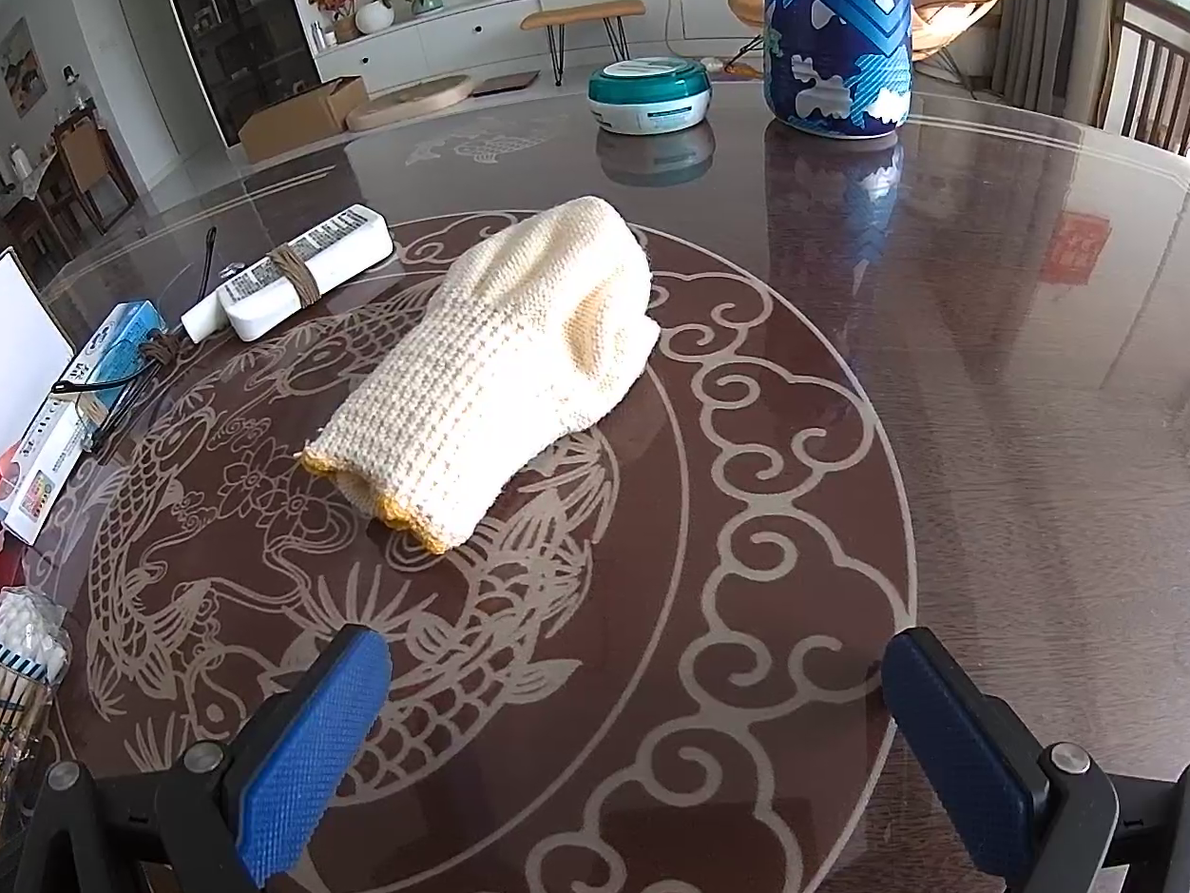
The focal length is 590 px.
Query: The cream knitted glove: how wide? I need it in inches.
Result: 2.0
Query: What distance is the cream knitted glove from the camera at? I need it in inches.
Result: 5.6
